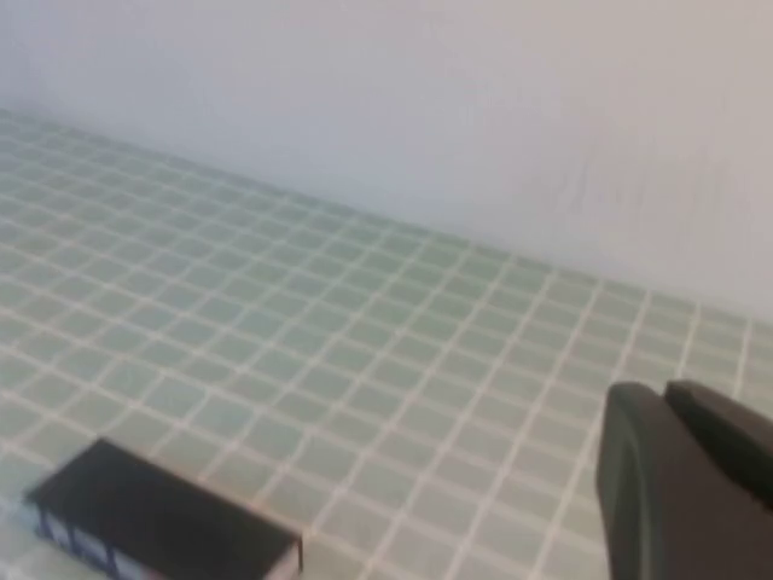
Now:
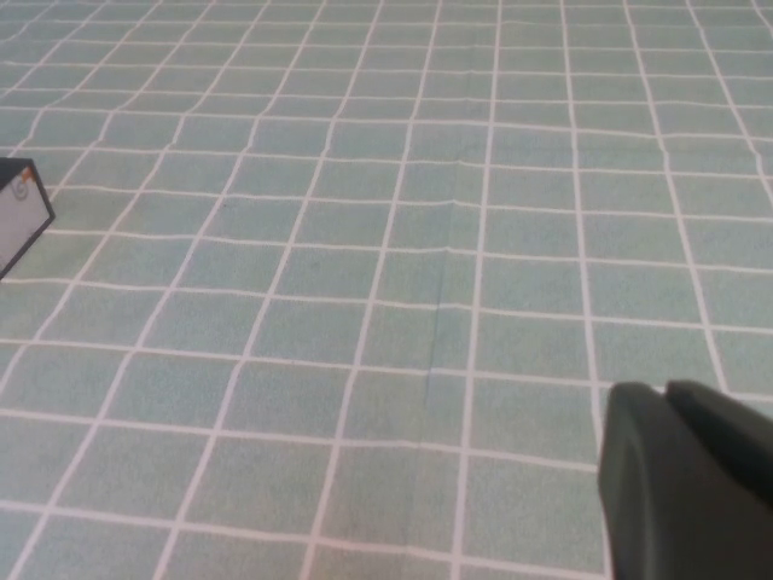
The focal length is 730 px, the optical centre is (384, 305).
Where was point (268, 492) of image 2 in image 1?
out of view
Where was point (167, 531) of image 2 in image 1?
out of view
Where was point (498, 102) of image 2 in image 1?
hidden
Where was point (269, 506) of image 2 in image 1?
out of view
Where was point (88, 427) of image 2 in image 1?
out of view
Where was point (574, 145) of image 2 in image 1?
out of view
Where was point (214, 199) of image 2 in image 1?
out of view
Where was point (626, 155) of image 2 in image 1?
out of view
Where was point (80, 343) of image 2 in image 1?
out of view
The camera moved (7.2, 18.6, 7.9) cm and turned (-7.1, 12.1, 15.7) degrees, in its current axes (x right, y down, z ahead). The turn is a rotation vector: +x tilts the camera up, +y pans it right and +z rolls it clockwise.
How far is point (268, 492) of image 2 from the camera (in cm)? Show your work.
Same point in image 1: out of view, so can't triangulate
Estimated depth ≈ 27.7 cm
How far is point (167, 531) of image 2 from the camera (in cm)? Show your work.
Same point in image 1: out of view, so can't triangulate
Estimated depth ≈ 26.7 cm
